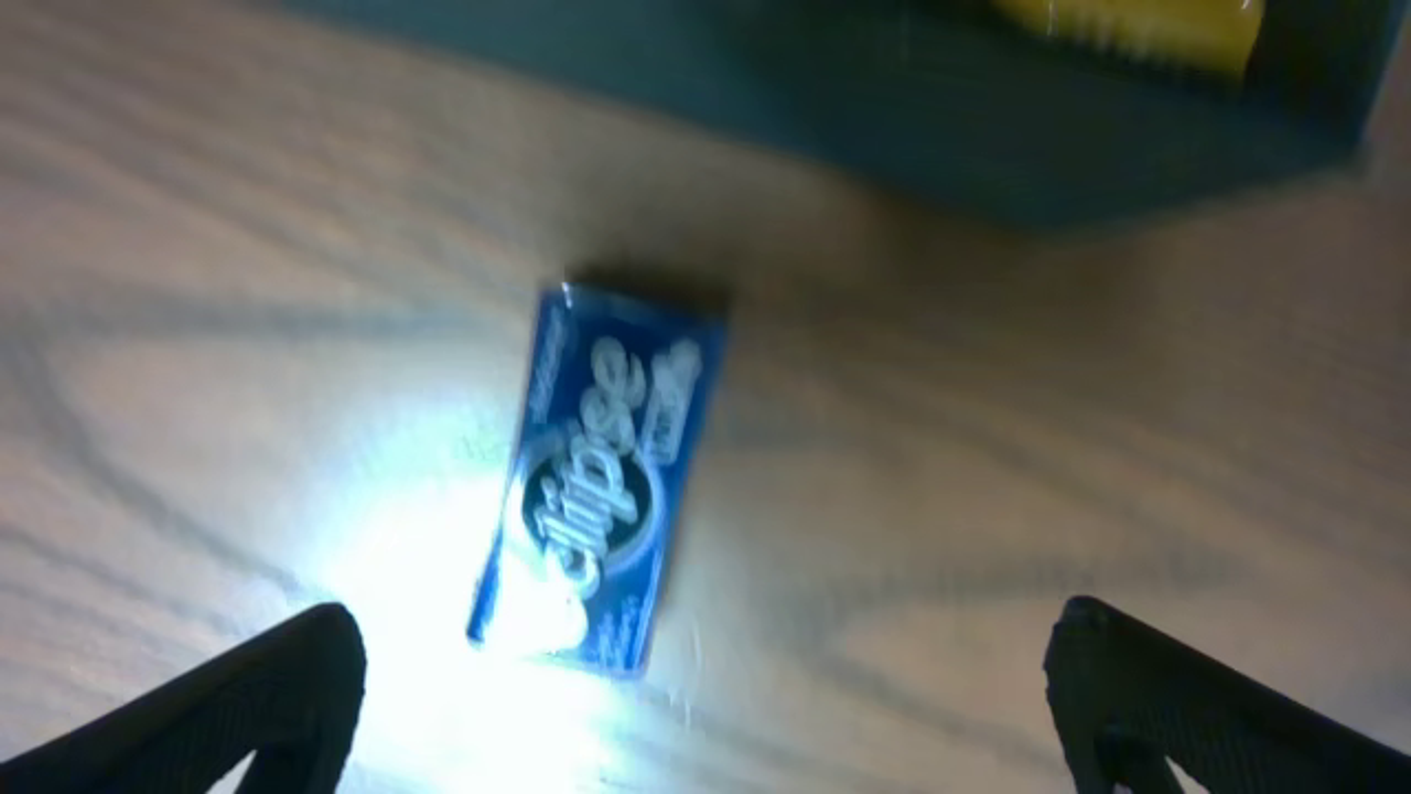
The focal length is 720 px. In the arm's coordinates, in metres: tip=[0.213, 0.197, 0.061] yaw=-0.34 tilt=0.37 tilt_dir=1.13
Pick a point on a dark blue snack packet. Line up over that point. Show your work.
Dark blue snack packet: at (625, 371)
Going straight down, the gripper lands at: (687, 520)
Gap right in the picture ≈ -0.013 m
Gap up in the picture ≈ 0.037 m
Picture right, in the arm's axes = (cos(yaw), sin(yaw)) = (cos(-0.34), sin(-0.34)) = (0.943, -0.333)
Picture up, in the arm's axes = (-sin(yaw), cos(yaw)) = (0.333, 0.943)
Move = gap right × picture right + gap up × picture up = -0.013 × (0.943, -0.333) + 0.037 × (0.333, 0.943) = (0.000, 0.039) m
Goal = tip + move = (0.213, 0.197) + (0.000, 0.039) = (0.213, 0.236) m
Length of the move = √(0.000² + 0.039²) = 0.039 m
Lined up before moving (within 0.02 m)? 0.039 ≥ 0.02, so no
